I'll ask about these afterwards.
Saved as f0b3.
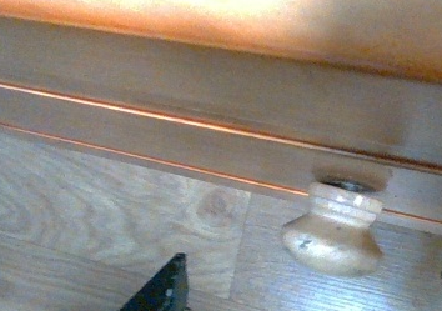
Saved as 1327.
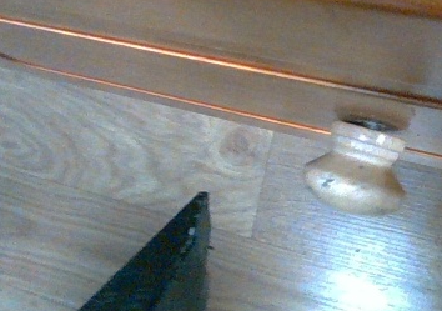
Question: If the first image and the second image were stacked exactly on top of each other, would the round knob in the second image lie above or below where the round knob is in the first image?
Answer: above

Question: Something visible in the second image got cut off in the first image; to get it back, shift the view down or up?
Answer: down

